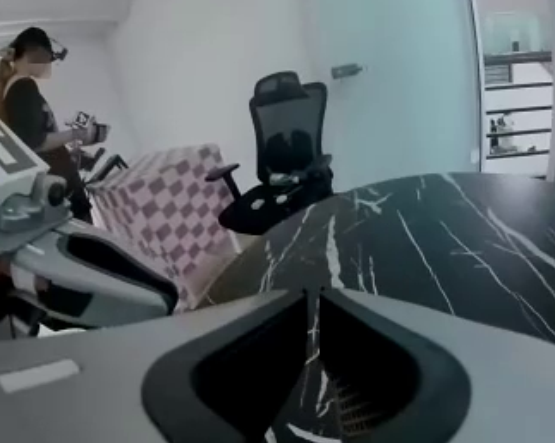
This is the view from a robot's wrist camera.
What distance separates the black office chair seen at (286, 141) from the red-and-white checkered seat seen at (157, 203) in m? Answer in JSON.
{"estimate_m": 0.79}
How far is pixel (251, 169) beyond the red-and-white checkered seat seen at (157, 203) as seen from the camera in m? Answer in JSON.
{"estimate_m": 0.85}
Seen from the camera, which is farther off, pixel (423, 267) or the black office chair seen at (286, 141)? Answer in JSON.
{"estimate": "black office chair seen at (286, 141)"}
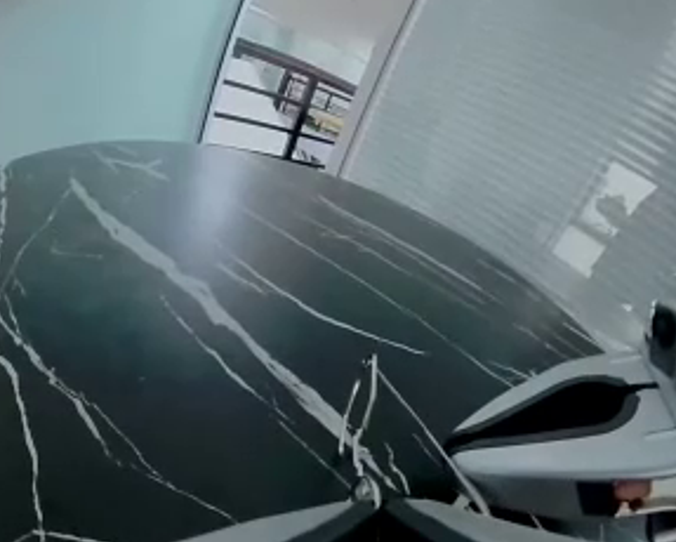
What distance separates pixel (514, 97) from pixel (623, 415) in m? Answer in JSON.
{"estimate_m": 0.74}
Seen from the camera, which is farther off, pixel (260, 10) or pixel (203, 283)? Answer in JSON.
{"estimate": "pixel (260, 10)"}
